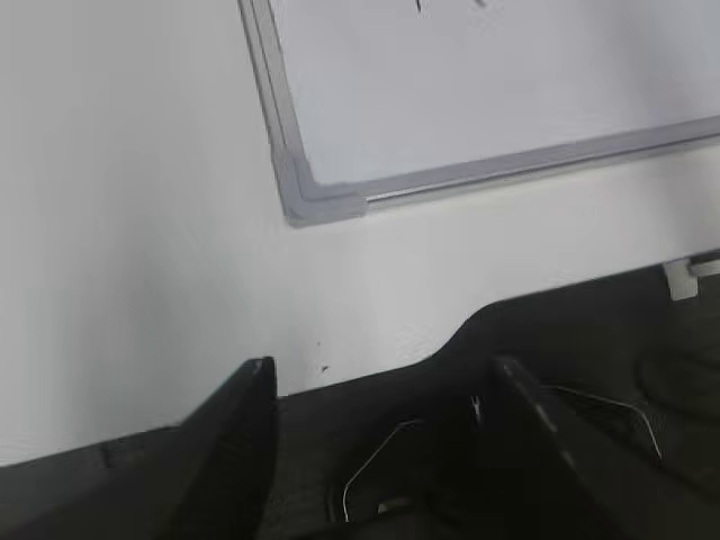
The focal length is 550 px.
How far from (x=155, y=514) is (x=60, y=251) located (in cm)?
29.7

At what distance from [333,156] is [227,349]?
132 millimetres

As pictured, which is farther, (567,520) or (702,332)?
(702,332)

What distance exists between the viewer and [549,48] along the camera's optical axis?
1.241 feet

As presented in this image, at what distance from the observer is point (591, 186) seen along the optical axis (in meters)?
0.36

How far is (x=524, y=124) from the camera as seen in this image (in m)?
0.36

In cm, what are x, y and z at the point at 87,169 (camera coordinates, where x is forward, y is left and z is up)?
(33.4, 16.3, 4.9)

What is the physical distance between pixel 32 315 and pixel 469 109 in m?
0.29

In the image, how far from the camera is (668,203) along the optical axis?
366mm

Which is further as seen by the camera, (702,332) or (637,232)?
(702,332)

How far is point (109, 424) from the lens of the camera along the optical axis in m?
0.30

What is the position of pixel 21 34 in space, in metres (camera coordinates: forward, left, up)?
(0.351, 0.213, 0.137)

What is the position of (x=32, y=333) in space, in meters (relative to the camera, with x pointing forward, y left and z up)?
(0.308, 0.181, -0.045)

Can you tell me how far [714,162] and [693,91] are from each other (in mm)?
51

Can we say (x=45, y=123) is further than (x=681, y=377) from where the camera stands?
No

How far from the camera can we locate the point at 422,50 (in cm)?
36.9

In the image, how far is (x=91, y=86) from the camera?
0.35 m

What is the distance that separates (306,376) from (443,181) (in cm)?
14.5

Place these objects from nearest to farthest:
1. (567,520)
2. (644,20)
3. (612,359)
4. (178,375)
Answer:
(567,520)
(178,375)
(644,20)
(612,359)

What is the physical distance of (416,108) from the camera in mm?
358

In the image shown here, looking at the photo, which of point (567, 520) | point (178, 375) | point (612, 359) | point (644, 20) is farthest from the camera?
point (612, 359)

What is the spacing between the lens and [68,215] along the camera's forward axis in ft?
1.07

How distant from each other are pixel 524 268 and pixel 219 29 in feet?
0.82
